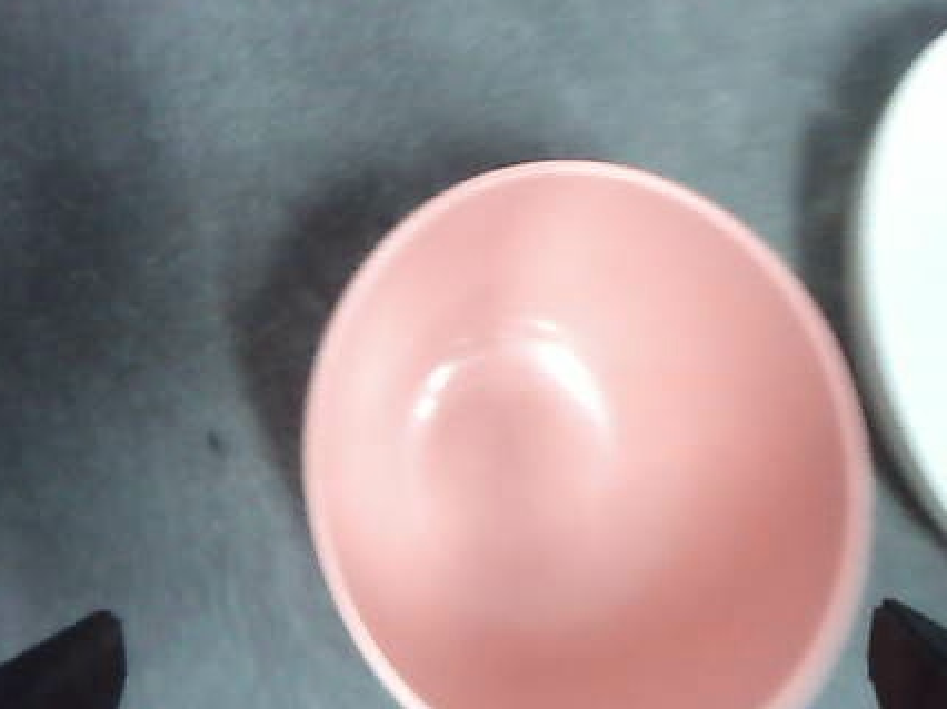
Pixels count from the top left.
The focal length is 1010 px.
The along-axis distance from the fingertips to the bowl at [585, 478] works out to 119 millimetres.
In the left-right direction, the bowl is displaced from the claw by 20 millimetres right.
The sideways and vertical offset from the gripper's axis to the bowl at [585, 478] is 20 millimetres right and 35 millimetres down.
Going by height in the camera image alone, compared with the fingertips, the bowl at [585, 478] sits higher.
